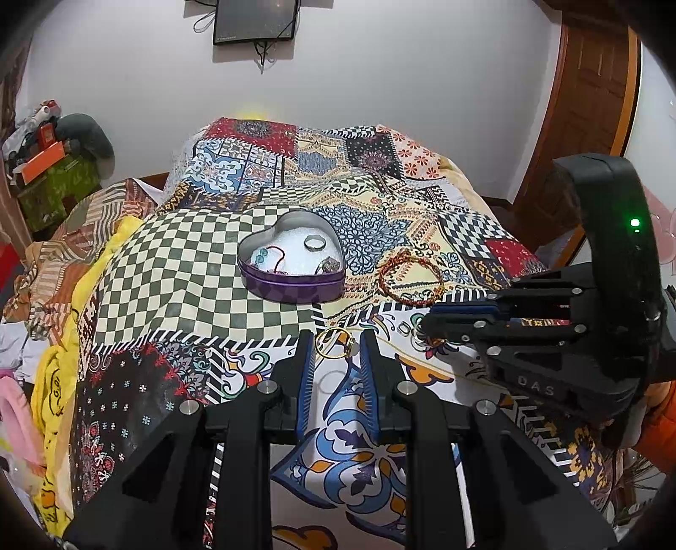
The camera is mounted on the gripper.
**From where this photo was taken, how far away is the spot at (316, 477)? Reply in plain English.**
The spot at (316, 477) lies at roughly 100mm from the camera.

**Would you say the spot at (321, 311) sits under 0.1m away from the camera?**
No

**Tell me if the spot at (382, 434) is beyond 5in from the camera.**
No

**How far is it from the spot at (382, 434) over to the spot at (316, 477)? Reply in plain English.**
A string stretched from the spot at (382, 434) to the spot at (316, 477) would measure 69mm.

